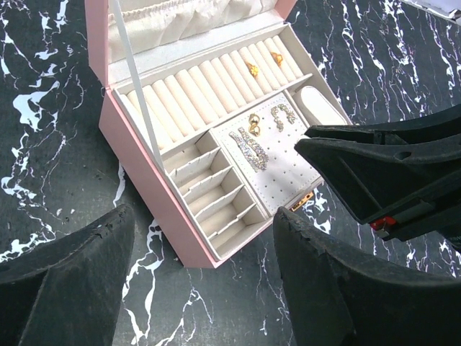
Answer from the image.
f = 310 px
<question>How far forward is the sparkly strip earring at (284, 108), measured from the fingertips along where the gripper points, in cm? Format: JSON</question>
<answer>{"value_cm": 18.1}</answer>
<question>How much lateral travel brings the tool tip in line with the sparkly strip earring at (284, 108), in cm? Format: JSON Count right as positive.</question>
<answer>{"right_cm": 8.2}</answer>
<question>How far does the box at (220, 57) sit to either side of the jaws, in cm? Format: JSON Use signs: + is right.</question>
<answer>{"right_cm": 1.6}</answer>
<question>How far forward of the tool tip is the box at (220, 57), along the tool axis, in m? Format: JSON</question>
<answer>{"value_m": 0.217}</answer>
